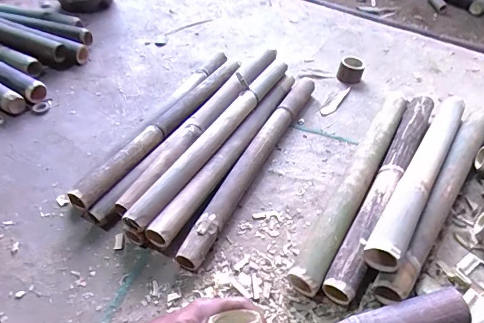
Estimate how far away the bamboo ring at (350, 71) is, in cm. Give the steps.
Edges: (355, 56), (346, 83)
Actual size ≈ 9.0 cm
Size in the image = √((355 - 346)² + (83 - 56)²) = 28 px
Focal length ≈ 360 px
Distance = focal length × actual size / size in the image = 360 × 9.0 / 28 = 115.7 cm
